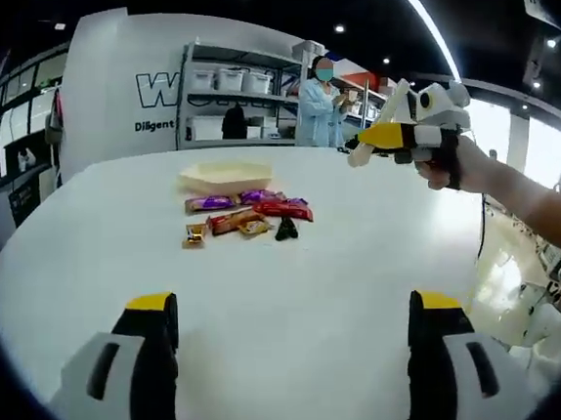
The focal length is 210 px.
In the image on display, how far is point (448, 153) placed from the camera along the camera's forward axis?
0.181m

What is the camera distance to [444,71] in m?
2.760

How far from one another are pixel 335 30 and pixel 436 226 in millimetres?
3949

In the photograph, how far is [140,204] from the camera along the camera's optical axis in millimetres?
319

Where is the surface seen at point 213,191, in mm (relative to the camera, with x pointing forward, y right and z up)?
(355, -120, 32)

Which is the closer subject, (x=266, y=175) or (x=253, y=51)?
(x=266, y=175)

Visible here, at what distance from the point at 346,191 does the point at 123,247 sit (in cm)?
45.2

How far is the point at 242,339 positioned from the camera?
0.405 ft

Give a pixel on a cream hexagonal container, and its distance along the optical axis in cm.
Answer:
(224, 175), 50.1 cm

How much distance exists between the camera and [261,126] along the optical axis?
269.8cm

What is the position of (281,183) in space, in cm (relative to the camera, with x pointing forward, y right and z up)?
(49.1, 0.3, 6.4)

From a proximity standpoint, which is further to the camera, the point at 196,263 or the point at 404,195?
the point at 404,195

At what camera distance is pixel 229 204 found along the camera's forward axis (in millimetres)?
324

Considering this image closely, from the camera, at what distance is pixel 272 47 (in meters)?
2.593

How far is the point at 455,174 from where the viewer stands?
20.2 cm

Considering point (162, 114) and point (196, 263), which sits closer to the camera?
point (196, 263)

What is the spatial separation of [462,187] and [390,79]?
552.3cm

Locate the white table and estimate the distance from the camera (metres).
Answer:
[297, 282], 0.184 metres

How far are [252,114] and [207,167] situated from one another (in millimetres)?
2818
